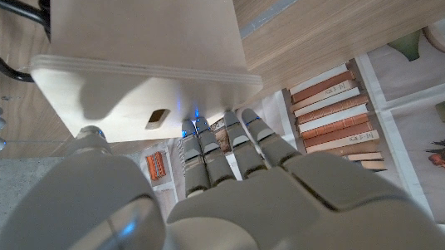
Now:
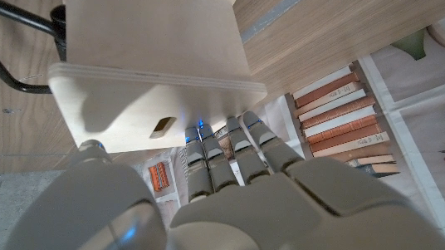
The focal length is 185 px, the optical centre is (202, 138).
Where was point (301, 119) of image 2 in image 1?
[297, 114]
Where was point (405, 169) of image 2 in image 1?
[392, 166]
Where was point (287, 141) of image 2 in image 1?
[282, 136]
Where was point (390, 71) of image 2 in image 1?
[384, 71]
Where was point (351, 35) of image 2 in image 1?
[348, 34]
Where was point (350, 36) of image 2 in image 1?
[347, 35]
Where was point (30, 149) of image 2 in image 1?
[28, 135]
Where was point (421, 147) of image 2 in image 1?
[408, 146]
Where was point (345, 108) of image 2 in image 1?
[339, 105]
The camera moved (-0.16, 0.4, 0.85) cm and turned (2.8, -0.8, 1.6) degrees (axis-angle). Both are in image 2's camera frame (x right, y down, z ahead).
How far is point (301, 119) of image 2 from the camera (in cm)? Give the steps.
In image 1: (297, 114)
Lens distortion: small
Corrected for the turn = (297, 114) rotated by (-2.8, 0.8, -1.6) degrees = (299, 120)
Shift in x = 299 - 301 = -2 px, too small to triangulate
Depth by eye ≈ 44.4 cm
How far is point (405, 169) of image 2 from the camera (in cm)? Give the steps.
In image 1: (392, 166)
Lens distortion: small
Corrected for the turn = (392, 166) rotated by (-2.8, 0.8, -1.6) degrees = (400, 170)
Shift in x = 400 - 405 = -5 px, too small to triangulate
Depth by eye ≈ 32.7 cm
